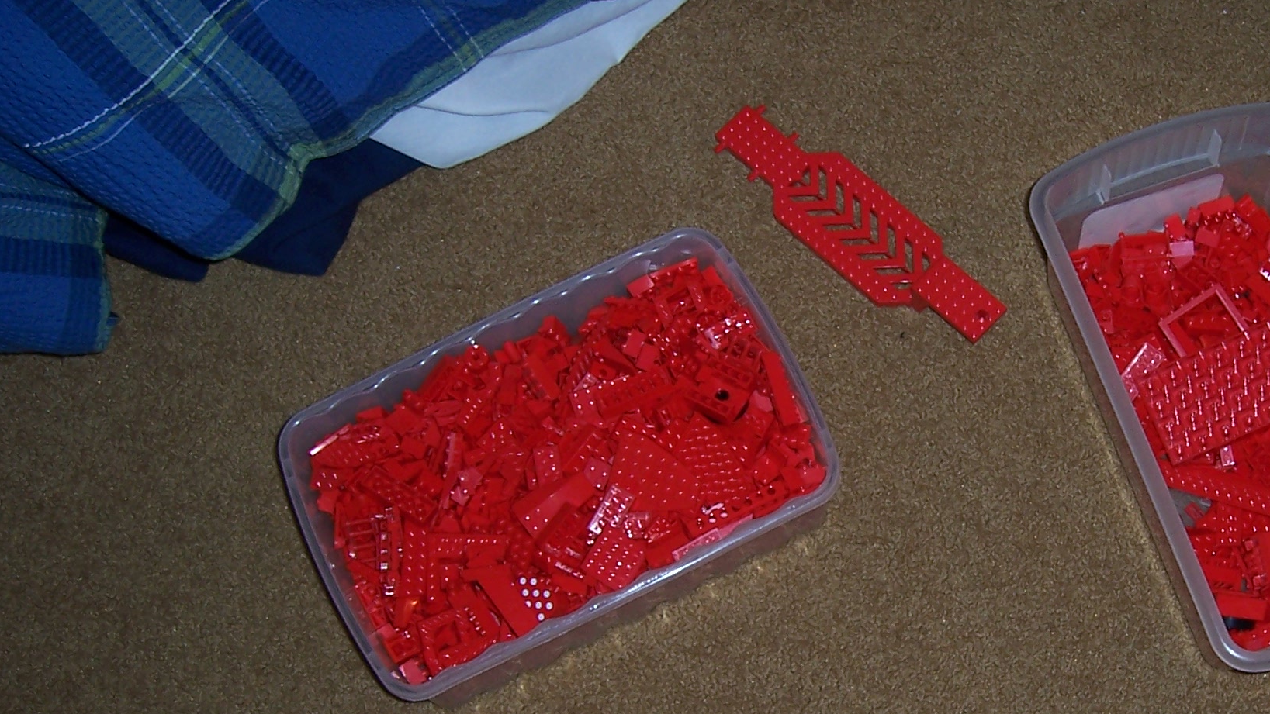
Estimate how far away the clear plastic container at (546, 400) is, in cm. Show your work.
Opposite edges: (323, 583), (792, 350)
Real span ≈ 33.1 cm
Apparent span = √((792 - 323)² + (583 - 350)²) = 524 px
Focal length ≈ 1860 px
Distance from the camera = focal length · real span / apparent span = 1860 · 33.1 / 524 = 117.5 cm
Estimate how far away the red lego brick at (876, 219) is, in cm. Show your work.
Opposite edges: (732, 120), (982, 334)
Real span ≈ 22.3 cm
Apparent span = √((982 - 732)² + (334 - 120)²) = 329 px
Distance from the camera = focal length · real span / apparent span = 1860 · 22.3 / 329 = 126.1 cm
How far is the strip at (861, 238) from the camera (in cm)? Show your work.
Opposite edges: (729, 122), (983, 333)
Real span ≈ 22.4 cm
Apparent span = √((983 - 729)² + (333 - 122)²) = 330 px
Distance from the camera = focal length · real span / apparent span = 1860 · 22.4 / 330 = 126.3 cm
